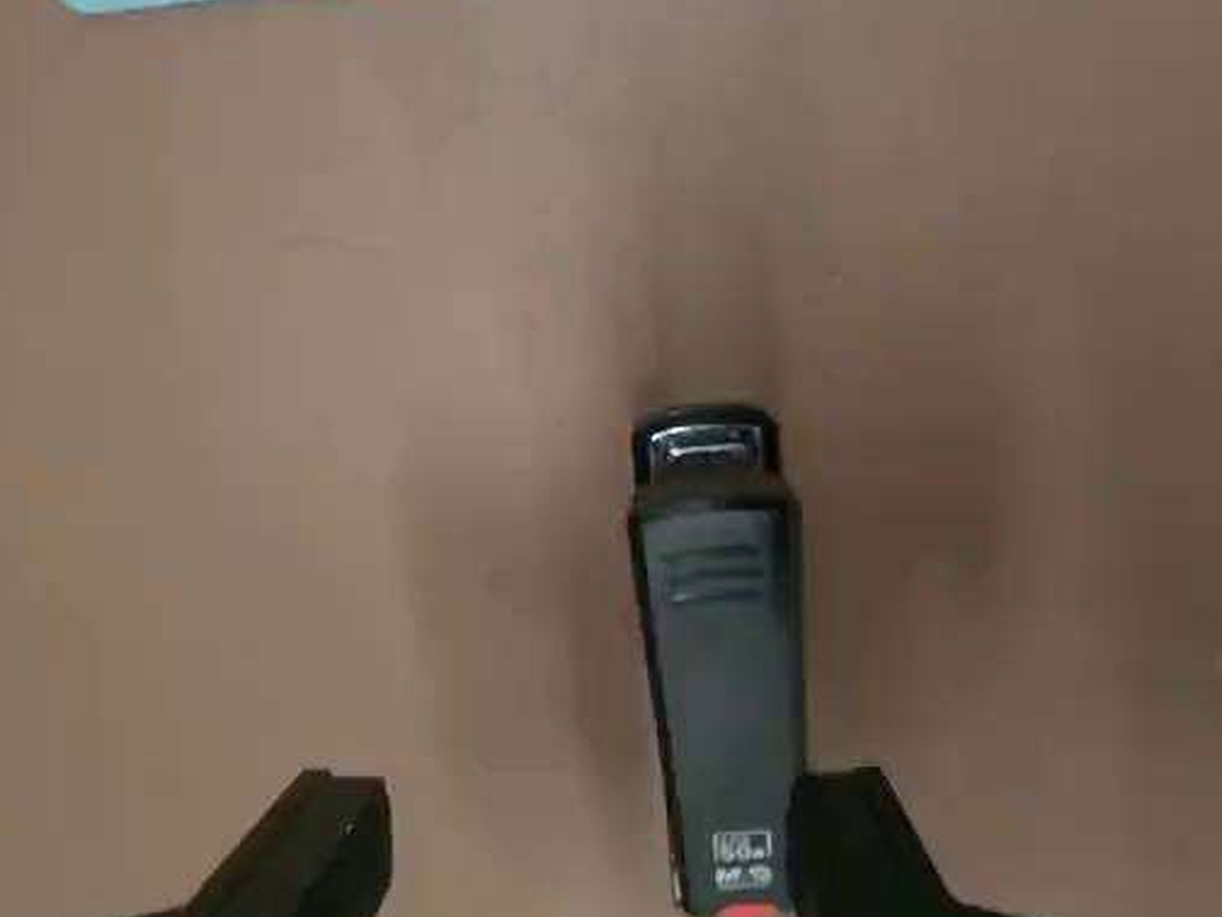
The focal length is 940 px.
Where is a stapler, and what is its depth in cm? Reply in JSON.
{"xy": [718, 644], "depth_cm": 19.0}
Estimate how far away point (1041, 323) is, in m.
0.244
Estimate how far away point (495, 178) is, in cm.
24.0
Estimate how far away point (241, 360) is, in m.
0.251
